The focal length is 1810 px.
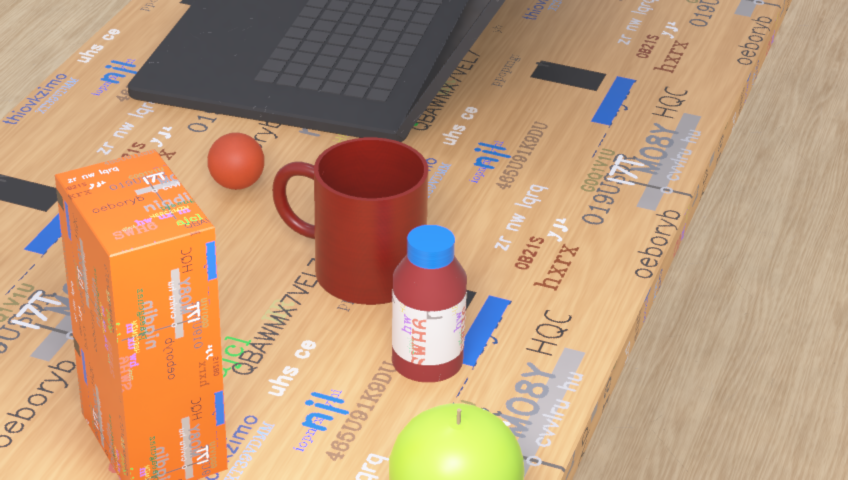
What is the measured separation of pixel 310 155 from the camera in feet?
4.612

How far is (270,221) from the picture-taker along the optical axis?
1.332m

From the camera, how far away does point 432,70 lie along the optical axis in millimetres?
1452

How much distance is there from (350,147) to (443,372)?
182 mm

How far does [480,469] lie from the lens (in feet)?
3.381

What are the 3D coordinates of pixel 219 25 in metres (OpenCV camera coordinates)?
(-0.174, -0.183, 1.544)

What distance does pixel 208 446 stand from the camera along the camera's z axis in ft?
3.600

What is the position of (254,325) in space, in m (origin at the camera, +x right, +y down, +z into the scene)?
(-0.115, 0.058, 1.233)

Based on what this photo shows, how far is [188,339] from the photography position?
104.4 centimetres

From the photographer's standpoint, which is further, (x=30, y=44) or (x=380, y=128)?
(x=30, y=44)

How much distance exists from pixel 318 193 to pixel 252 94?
0.252 meters

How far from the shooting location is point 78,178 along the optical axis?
3.427 feet

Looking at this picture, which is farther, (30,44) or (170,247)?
(30,44)

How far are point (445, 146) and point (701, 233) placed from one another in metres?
1.122

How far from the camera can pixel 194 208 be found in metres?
1.023

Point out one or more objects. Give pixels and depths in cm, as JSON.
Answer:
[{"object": "mug", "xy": [357, 225], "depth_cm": 121.6}, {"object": "bottle", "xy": [429, 307], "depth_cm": 115.2}]

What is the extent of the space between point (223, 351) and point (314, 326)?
6.6 centimetres
